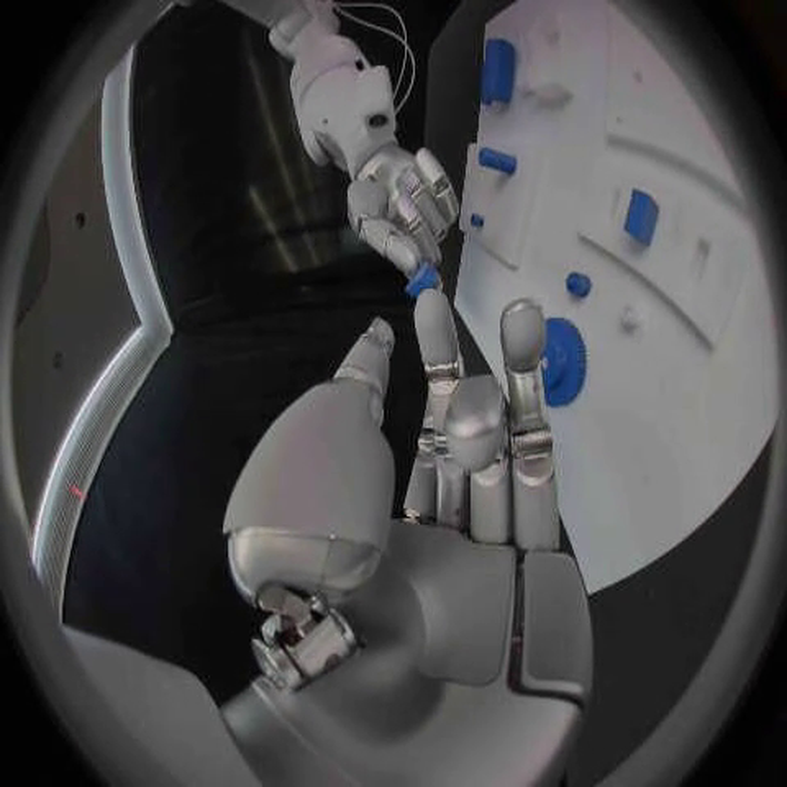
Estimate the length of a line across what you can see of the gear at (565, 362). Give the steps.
True size ≈ 5.5 cm
Edges: (565, 318), (565, 405)
Apparent size = 405 − 318 = 87 px
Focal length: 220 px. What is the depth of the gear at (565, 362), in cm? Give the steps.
Depth = focal length × true size ÷ apparent size = 220 × 5.5 ÷ 87 = 13.9 cm
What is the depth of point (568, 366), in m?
0.14
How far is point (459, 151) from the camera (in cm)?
28.2
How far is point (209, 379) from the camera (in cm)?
88.1
